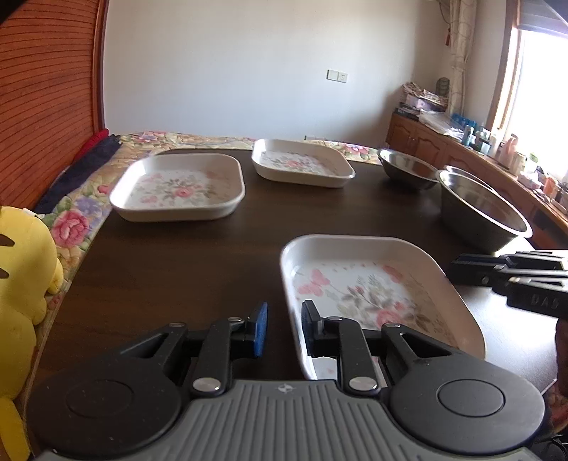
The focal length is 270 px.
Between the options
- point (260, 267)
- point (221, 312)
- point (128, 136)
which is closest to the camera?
point (221, 312)

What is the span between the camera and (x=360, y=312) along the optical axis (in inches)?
6.93

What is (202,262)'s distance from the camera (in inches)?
8.26

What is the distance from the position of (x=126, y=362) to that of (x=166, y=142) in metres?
1.303

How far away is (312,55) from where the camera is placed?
1.661 meters

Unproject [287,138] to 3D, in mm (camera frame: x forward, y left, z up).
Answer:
(2076, 0, 907)

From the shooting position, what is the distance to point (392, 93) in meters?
1.922

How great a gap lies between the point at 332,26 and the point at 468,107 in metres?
1.263

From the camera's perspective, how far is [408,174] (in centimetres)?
37.7

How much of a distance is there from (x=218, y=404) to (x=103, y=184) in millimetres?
866

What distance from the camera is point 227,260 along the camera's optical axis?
0.217 metres

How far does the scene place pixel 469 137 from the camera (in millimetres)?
1365

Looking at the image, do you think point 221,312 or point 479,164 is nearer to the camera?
point 221,312

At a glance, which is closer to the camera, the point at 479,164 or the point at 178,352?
the point at 178,352

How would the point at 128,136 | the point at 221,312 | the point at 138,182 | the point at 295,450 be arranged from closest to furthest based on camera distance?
the point at 295,450, the point at 221,312, the point at 138,182, the point at 128,136

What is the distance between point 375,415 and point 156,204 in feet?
0.917

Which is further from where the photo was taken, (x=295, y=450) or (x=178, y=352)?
(x=178, y=352)

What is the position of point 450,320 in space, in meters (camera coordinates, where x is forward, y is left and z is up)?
(0.169, -0.124, -0.056)

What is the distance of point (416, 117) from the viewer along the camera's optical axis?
1780mm

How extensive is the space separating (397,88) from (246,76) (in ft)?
4.277

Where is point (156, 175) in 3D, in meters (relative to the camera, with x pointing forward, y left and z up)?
(0.313, 0.174, 0.096)

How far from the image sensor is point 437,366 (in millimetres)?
62

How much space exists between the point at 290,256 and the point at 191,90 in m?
2.043
